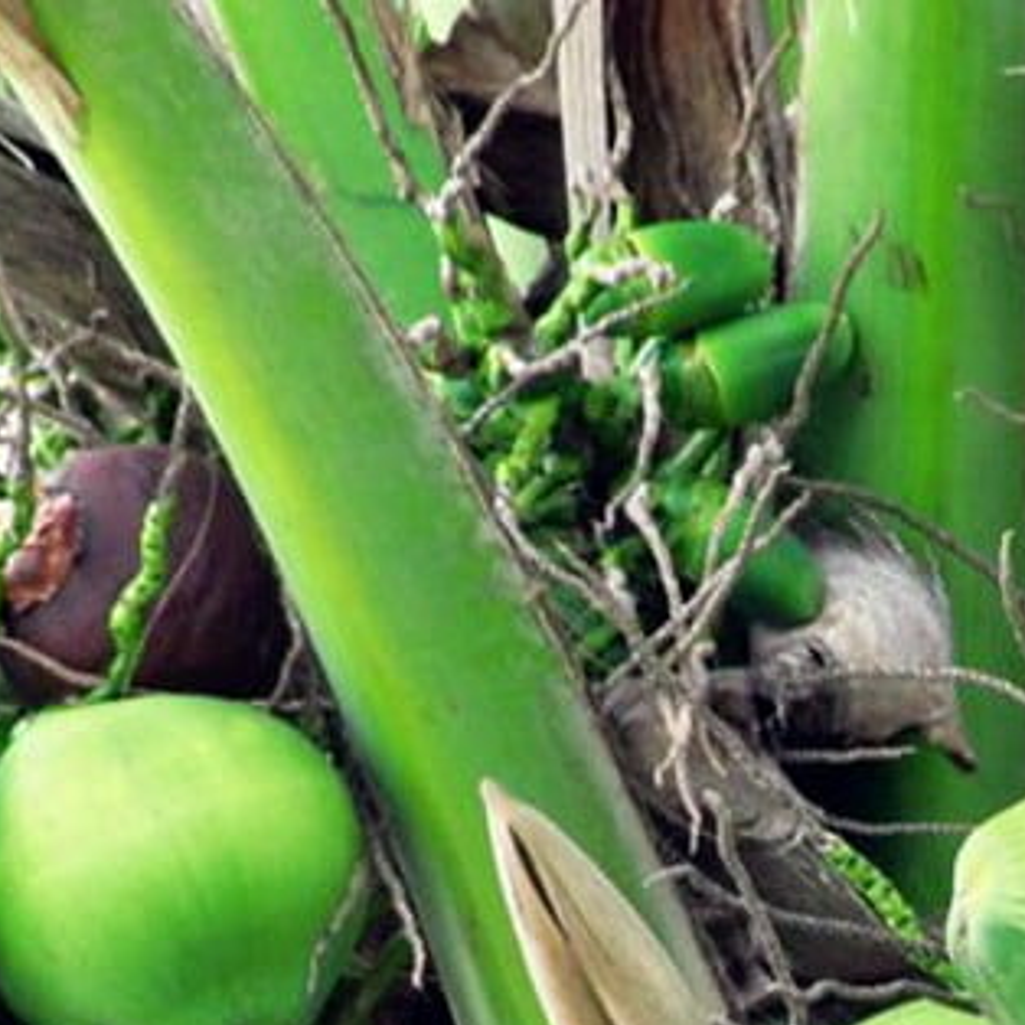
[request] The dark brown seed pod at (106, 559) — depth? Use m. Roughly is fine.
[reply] Its depth is about 1.90 m.
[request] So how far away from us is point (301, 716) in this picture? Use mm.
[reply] The depth is 1915 mm.
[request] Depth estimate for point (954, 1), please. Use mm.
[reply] About 2005 mm.
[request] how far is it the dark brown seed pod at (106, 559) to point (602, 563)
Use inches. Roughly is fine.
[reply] Approximately 9 in.
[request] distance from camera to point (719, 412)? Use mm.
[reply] Estimated at 1969 mm.
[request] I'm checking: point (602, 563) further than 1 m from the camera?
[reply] Yes.
